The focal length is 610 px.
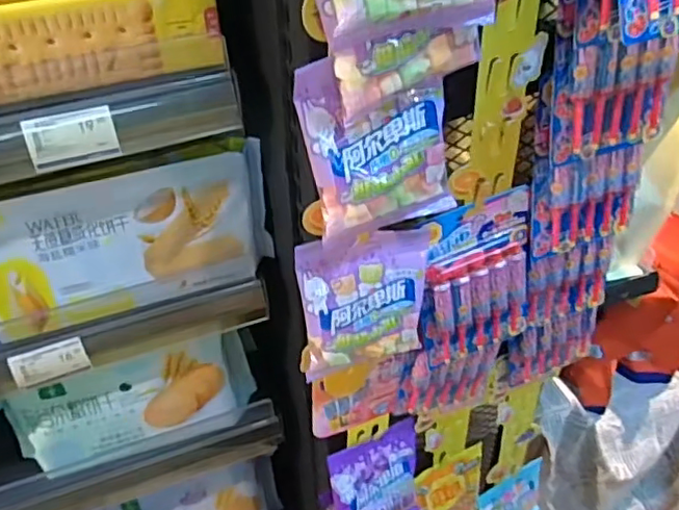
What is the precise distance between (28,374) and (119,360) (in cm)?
9.2

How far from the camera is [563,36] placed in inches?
18.54

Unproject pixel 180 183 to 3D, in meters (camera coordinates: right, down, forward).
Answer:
(-0.149, -0.067, 0.564)

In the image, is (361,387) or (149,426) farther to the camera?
(149,426)

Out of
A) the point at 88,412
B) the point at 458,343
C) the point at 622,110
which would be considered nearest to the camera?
the point at 622,110

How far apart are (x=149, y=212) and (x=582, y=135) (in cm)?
39.2

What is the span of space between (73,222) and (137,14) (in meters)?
0.199

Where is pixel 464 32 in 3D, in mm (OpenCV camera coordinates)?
(85, -152, 421)

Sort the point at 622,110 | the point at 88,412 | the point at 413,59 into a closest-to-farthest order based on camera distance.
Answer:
the point at 413,59 → the point at 622,110 → the point at 88,412

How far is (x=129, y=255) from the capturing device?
1.915ft

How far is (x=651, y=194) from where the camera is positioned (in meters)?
0.781

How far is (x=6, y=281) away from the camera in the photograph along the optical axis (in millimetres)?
552

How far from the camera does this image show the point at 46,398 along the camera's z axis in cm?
65.4

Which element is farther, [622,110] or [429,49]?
[622,110]

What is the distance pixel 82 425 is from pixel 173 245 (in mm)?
260

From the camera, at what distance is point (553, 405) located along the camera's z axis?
999 millimetres

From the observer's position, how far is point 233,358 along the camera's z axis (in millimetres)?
754

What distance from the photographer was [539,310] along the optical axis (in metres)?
0.655

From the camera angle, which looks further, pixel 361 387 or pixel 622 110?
pixel 361 387

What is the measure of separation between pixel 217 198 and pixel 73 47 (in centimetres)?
18.6

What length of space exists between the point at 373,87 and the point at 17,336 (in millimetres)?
425

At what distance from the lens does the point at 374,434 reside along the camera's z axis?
0.702m

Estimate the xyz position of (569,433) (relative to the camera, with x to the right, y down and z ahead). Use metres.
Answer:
(0.389, 0.302, 1.043)
